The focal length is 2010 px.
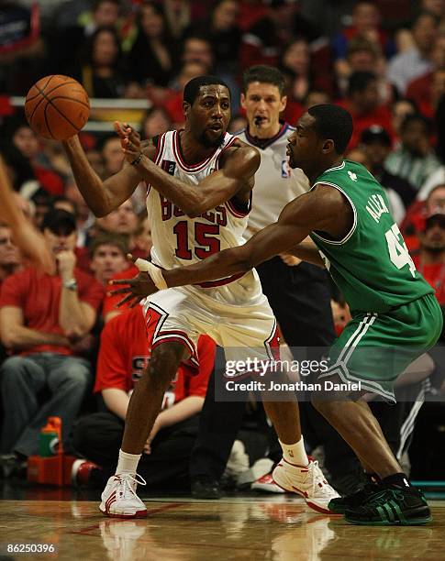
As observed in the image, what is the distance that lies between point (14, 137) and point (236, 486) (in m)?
8.44

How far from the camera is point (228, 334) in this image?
11375 millimetres

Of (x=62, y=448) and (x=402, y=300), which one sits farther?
(x=62, y=448)

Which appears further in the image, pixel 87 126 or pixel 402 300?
pixel 87 126

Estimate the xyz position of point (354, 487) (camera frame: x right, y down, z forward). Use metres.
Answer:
(0.86, 1.34, 13.07)

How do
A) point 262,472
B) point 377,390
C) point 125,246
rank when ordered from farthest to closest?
point 125,246
point 262,472
point 377,390

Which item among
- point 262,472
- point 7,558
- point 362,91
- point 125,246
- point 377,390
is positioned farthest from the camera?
point 362,91

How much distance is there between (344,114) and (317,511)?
2299 mm

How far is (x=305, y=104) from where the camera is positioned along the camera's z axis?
2214 centimetres

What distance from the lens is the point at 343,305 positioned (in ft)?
51.7

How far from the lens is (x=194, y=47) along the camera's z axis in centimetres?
2467

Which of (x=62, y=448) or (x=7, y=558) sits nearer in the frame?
(x=7, y=558)

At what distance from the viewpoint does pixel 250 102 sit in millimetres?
13930

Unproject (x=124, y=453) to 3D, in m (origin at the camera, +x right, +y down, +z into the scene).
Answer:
(-0.53, 0.93, 10.78)

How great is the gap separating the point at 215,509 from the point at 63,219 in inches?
213

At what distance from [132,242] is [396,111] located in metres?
5.36

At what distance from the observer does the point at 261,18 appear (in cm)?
2659

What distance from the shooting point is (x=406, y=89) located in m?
24.4

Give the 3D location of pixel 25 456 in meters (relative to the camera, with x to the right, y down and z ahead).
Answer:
(-1.45, 1.29, 14.80)

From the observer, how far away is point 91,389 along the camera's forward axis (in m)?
15.5

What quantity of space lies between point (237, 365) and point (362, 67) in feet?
40.0

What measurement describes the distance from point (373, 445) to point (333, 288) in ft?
19.0

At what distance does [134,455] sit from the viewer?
10766mm
